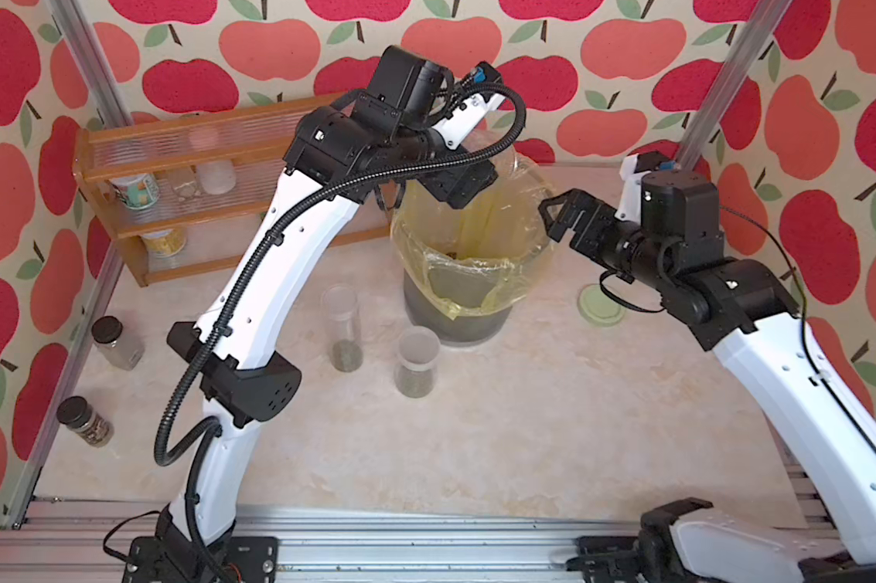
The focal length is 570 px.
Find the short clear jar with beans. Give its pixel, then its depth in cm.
(417, 363), 82.7 cm
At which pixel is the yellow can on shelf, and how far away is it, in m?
(164, 248), 1.044 m
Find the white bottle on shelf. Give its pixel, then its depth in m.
(216, 174), 0.967 m
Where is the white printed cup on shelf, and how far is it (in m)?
(137, 192), 0.930 m
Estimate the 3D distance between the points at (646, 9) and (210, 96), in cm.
83.1
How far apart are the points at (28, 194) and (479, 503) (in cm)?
83.5
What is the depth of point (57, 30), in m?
0.973
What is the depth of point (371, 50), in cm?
105.8
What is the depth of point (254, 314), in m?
0.494
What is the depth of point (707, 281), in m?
0.506
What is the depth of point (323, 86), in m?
1.117
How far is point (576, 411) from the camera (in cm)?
89.5
